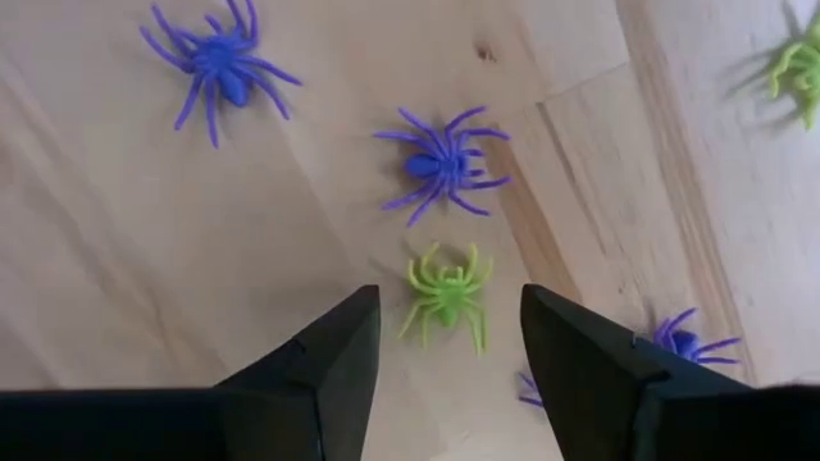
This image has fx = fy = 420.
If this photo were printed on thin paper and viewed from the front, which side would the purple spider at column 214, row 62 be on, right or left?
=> Left.
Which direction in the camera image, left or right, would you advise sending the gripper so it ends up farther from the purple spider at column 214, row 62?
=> Right.
